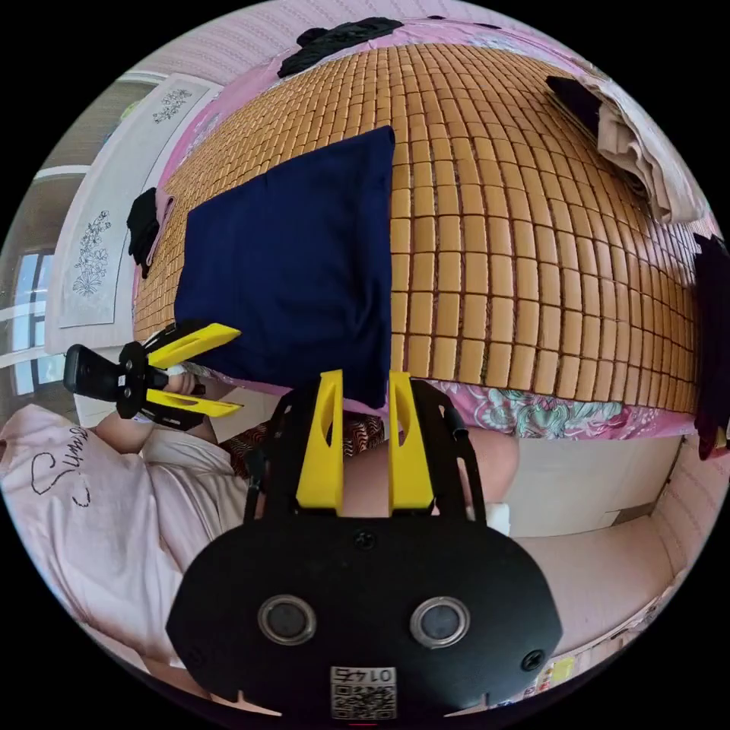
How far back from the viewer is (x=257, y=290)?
23.5cm

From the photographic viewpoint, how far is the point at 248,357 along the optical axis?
0.26m

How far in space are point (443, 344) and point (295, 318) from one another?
0.496 ft

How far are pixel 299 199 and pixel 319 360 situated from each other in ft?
0.64

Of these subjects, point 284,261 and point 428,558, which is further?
point 284,261

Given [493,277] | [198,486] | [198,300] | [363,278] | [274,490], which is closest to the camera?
[274,490]

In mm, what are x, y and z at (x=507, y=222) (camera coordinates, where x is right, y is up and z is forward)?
(121, 125, 128)

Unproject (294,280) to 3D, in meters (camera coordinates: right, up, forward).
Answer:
(-0.074, 0.098, 0.212)

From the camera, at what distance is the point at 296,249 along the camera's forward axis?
0.679ft

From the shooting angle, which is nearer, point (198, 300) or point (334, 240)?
point (334, 240)

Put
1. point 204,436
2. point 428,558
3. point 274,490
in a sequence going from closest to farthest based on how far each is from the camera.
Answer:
point 428,558, point 274,490, point 204,436

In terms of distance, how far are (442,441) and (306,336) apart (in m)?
0.18

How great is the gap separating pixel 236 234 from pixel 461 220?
0.961 feet

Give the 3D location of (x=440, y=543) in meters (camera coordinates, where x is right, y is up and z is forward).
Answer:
(0.020, -0.043, 0.042)

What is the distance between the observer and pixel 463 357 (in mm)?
159

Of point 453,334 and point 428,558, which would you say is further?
point 453,334

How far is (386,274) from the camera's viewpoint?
173mm

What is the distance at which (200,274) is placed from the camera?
0.28 meters

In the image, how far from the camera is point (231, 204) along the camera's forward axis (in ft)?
0.79

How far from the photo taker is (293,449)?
0.07 m

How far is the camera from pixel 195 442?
0.32m

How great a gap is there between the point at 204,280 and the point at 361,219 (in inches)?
10.91
